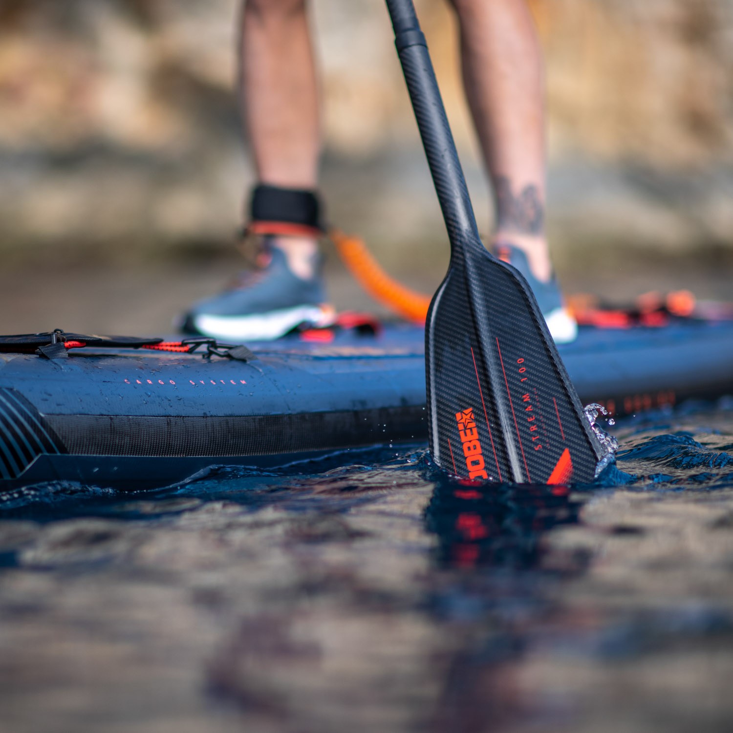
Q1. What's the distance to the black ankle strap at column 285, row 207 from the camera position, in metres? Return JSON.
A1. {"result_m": 2.11}

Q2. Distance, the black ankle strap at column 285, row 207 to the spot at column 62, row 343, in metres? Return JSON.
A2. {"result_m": 0.62}

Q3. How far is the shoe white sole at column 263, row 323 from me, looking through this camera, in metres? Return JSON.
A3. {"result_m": 2.01}

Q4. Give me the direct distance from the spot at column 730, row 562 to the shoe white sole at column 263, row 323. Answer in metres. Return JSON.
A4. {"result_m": 0.94}

